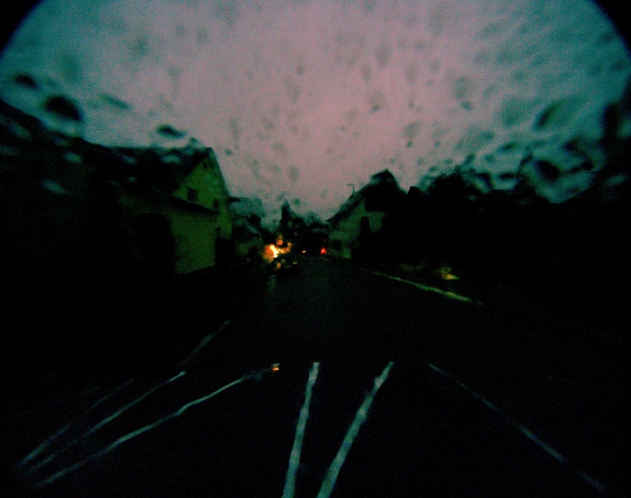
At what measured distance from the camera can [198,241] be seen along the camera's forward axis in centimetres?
1143

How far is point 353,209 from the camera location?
76.6 ft

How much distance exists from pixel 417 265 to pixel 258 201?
30.3 meters

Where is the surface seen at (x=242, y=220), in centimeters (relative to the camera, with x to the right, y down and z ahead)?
(-842, -351, 2502)

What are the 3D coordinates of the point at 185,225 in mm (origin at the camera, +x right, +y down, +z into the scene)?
(-5964, -1187, 10045)

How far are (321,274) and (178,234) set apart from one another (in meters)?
8.34

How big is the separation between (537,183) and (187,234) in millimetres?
21777

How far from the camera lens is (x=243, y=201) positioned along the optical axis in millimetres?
35220

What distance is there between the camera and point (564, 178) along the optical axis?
548cm

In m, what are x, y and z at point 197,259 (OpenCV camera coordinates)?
(-6.10, 0.40, 11.33)

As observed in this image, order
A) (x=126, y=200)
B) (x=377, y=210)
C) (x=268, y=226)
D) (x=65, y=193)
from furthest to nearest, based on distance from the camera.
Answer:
(x=268, y=226)
(x=377, y=210)
(x=126, y=200)
(x=65, y=193)

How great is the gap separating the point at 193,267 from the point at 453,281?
12.3 metres

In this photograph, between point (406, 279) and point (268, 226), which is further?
point (268, 226)

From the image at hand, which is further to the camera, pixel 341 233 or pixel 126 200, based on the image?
pixel 341 233

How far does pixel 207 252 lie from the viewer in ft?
40.9

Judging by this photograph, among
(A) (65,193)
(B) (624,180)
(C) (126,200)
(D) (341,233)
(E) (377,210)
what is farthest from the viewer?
(D) (341,233)

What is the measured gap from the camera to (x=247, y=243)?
77.0 feet

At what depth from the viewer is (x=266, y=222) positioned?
140 ft

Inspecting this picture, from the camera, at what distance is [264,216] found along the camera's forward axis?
112 ft

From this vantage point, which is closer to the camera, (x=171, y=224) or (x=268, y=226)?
(x=171, y=224)

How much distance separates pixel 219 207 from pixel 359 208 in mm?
14698

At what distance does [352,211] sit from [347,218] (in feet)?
5.55

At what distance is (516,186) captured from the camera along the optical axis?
15.6m
